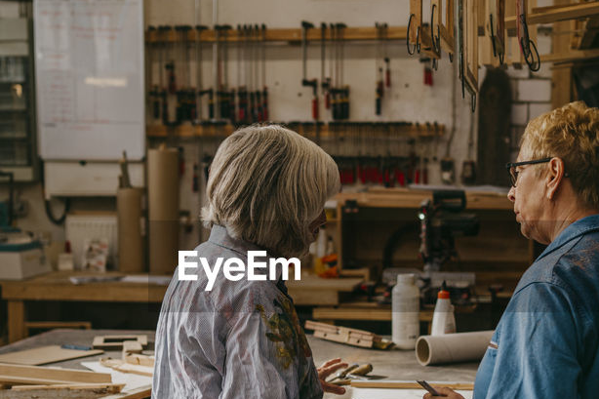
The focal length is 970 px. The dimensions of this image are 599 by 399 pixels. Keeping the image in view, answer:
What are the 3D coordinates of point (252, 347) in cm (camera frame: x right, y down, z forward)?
(-9, 28, 183)

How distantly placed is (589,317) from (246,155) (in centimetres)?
73

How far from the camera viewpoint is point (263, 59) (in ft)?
19.8

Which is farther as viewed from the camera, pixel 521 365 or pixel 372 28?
pixel 372 28

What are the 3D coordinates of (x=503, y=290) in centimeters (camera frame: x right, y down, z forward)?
(105, 46, 490)

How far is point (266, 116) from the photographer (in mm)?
5979

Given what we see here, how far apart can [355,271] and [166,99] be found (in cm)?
172

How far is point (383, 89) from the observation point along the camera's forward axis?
591cm

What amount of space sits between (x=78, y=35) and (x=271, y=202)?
4374 mm

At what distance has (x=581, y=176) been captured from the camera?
6.01ft

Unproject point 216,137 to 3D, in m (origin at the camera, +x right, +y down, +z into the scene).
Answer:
(-0.51, -0.38, 5.98)

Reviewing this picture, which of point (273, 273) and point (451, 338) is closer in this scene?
point (273, 273)

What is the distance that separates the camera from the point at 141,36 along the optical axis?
597cm

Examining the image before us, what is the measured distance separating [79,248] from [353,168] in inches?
69.8

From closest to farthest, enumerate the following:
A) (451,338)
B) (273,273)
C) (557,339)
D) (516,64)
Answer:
(557,339) → (273,273) → (451,338) → (516,64)

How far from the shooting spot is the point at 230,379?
1841 mm

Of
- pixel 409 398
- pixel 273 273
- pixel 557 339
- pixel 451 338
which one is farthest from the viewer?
pixel 451 338

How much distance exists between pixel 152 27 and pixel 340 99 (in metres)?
1.26

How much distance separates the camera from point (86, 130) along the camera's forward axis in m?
6.00

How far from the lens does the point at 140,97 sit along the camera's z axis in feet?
19.5

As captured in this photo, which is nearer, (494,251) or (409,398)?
(409,398)

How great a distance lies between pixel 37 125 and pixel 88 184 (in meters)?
0.48

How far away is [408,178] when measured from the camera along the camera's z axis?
5822mm
